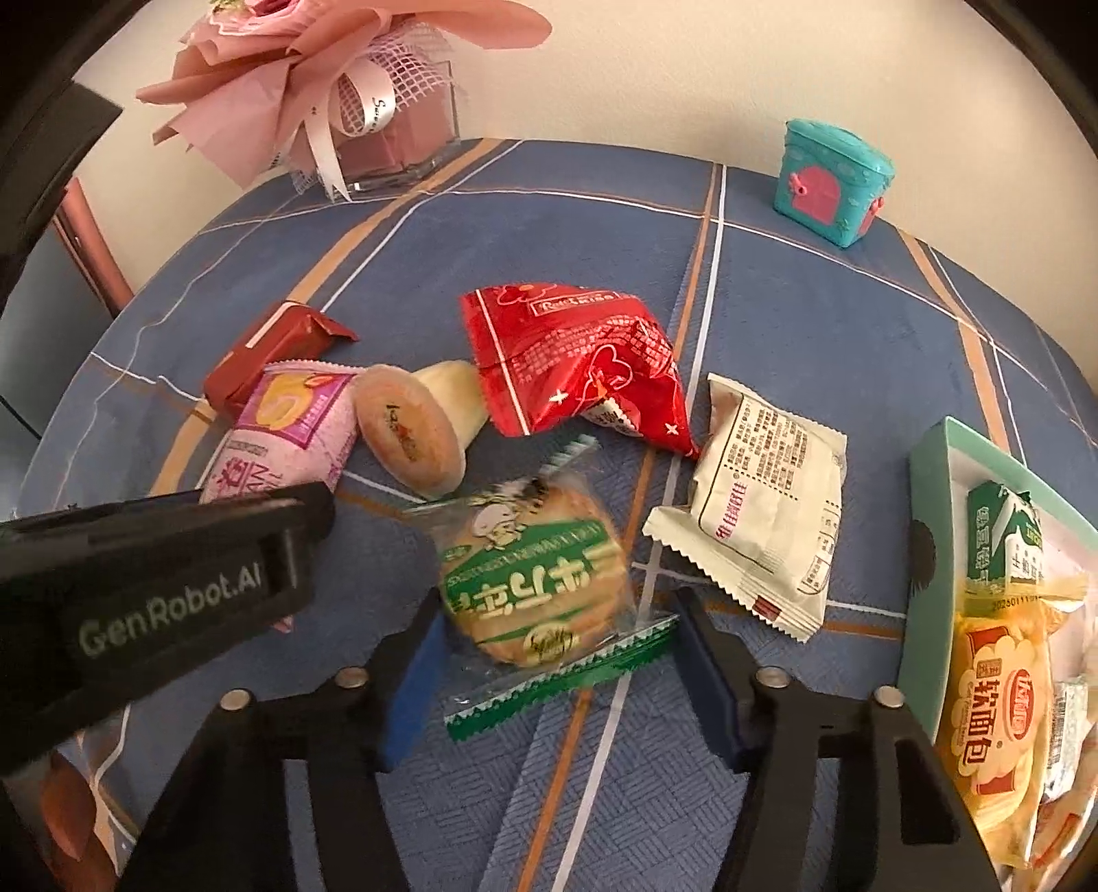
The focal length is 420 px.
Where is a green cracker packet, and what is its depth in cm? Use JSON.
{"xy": [536, 584], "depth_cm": 10.1}
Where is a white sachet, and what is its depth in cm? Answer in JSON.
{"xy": [762, 508], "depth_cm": 11.6}
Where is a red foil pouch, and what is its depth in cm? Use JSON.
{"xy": [577, 361], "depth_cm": 10.8}
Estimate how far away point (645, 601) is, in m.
0.123
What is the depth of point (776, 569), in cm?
10.8
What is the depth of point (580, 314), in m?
0.117
